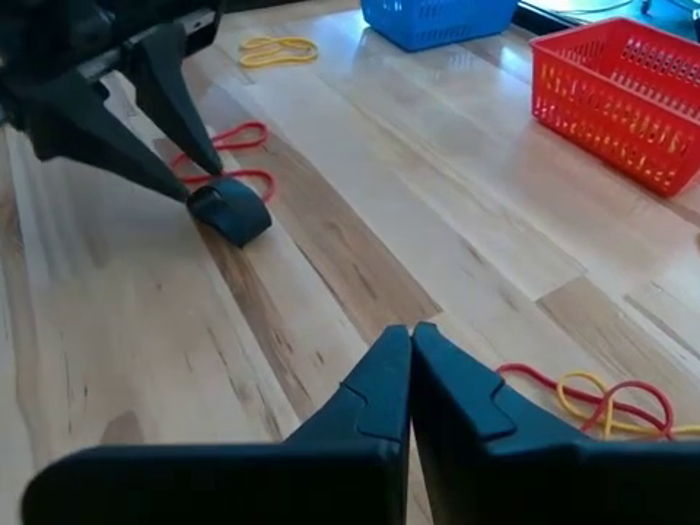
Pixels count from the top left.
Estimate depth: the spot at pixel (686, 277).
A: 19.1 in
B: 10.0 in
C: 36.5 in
B
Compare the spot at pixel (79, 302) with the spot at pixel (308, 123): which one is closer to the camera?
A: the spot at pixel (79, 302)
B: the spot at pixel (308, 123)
A
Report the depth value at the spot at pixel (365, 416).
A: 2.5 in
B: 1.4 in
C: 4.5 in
A
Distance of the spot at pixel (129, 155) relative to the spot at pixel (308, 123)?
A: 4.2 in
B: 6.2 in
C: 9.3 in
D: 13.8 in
B
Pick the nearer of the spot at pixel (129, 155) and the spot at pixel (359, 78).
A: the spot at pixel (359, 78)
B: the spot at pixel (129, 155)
B
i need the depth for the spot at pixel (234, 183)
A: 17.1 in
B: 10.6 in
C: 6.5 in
B
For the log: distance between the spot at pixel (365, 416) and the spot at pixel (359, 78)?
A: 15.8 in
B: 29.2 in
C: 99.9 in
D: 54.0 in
A
